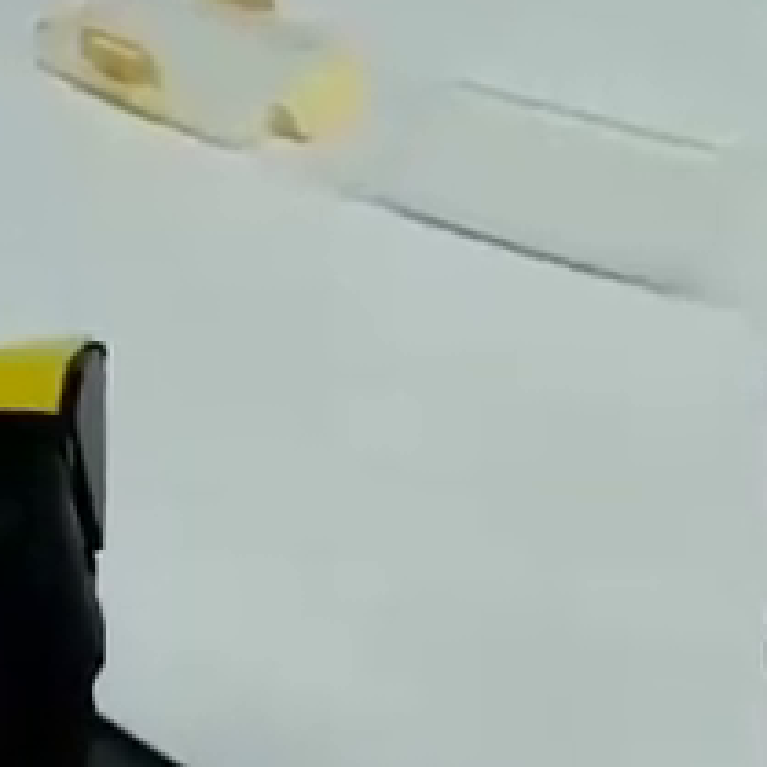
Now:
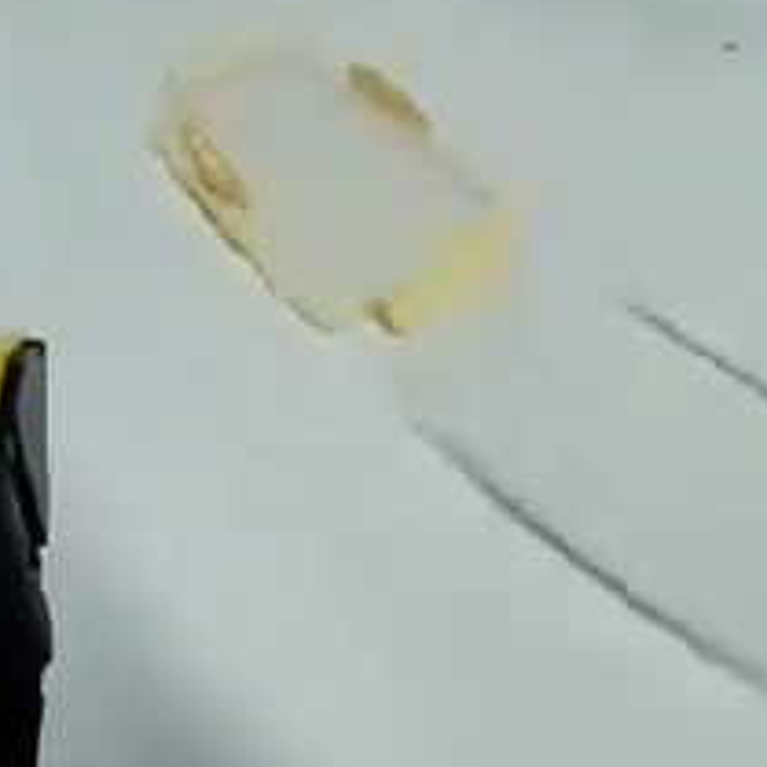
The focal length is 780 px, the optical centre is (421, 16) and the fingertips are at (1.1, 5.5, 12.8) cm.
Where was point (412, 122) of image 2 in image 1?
[261, 7]
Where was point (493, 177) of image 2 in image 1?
[331, 35]
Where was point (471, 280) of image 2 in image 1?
[346, 96]
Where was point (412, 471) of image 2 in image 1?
[352, 228]
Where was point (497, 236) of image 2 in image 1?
[353, 68]
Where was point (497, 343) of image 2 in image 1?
[383, 130]
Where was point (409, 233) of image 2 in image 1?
[284, 77]
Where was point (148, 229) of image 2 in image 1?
[63, 121]
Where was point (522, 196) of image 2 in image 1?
[365, 41]
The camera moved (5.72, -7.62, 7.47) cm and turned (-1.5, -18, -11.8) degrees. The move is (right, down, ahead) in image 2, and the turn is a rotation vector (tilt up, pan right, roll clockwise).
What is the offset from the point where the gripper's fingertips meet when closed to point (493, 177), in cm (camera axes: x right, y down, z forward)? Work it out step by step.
In image 1: (331, 35)
Lens distortion: small
With the camera's turn undone = (331, 35) rotated by (1.5, 18, 11.8) degrees = (577, 21)
Shift in y = 21 - 177 = -156 px
Pixels from centre = 21 - 16 = 5 px
Depth = (focal length × move down - pixels from centre × move ahead) / shift = (780 × (-7.62) - 5 × 7.47) / (-156) = (-5943.6 - 37.35) / (-156) = -5980.95 / (-156) = 38.3 cm
Right of the camera ≈ 3.6 cm
Down from the camera ≈ 8.1 cm
Offset = (right, down, depth) - fingertips = (3.6, 8.1, 38.3) - (1.1, 5.5, 12.8) = (2.5, 2.6, 25.5) cm
Would the fingertips close on that exact spot? no
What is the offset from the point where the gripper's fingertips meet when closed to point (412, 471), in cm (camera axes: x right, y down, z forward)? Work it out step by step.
In image 1: (352, 228)
Lens distortion: too large to triangulate
Depth ≈ 23.5 cm
Right of the camera ≈ -0.3 cm
Down from the camera ≈ 15.7 cm
Offset = (right, down, depth) - fingertips = (-0.3, 15.7, 23.5) - (1.1, 5.5, 12.8) = (-1.4, 10.2, 10.7) cm
Would the fingertips close on that exact spot? no
